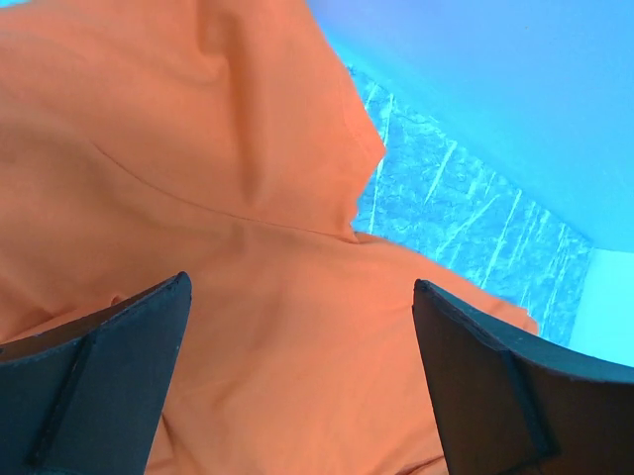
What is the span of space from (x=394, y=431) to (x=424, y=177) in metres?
0.23

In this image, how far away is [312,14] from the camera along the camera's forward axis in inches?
8.50

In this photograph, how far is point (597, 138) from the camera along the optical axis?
0.28 m

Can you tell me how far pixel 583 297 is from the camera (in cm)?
67.2

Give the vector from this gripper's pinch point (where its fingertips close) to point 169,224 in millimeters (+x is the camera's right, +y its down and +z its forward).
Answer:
(-66, -26, 42)

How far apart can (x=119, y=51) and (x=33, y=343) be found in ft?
0.45

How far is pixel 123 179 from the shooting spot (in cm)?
17.5

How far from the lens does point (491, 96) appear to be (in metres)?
0.26

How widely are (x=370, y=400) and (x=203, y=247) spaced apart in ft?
0.66

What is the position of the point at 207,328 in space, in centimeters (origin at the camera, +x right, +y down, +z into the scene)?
(-6.0, 4.9, 21.4)

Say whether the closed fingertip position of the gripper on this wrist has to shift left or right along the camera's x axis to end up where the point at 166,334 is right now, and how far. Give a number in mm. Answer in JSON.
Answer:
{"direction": "left", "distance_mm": 43}

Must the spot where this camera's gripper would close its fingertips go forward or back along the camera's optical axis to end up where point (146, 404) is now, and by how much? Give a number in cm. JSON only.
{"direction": "back", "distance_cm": 3.7}

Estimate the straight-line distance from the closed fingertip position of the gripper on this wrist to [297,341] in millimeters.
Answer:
119

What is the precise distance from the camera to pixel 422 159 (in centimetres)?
31.2

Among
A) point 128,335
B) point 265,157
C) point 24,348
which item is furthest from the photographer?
point 265,157

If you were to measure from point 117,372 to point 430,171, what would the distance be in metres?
0.28

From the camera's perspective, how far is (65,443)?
7.7 cm

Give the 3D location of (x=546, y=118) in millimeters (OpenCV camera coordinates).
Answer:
(160, -84, 266)

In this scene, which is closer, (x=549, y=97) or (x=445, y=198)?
(x=549, y=97)

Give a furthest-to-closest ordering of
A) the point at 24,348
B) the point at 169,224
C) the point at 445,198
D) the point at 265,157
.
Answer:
the point at 445,198 > the point at 265,157 > the point at 169,224 > the point at 24,348

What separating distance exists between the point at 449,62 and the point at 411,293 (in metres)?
0.18

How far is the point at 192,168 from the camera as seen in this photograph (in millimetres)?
194

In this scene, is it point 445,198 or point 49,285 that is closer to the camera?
point 49,285

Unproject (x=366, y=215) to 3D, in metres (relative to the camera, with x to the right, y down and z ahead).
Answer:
(0.036, -0.018, 0.280)

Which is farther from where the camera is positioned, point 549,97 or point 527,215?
point 527,215

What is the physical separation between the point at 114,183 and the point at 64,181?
1.9cm

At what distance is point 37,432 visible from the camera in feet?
0.23
